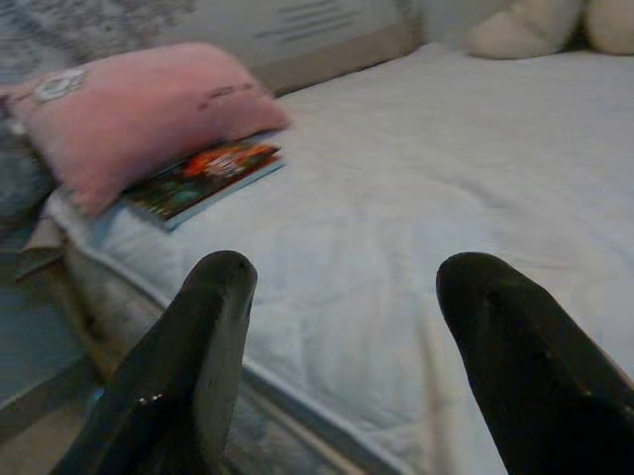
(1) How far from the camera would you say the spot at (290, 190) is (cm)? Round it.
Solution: 54 cm.
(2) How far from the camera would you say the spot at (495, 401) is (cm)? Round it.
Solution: 8 cm.
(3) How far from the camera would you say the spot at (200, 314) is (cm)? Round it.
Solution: 7 cm.
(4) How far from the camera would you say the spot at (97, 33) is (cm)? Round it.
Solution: 73 cm.
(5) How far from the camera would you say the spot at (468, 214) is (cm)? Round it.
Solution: 44 cm.
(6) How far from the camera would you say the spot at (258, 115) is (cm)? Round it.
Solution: 70 cm.
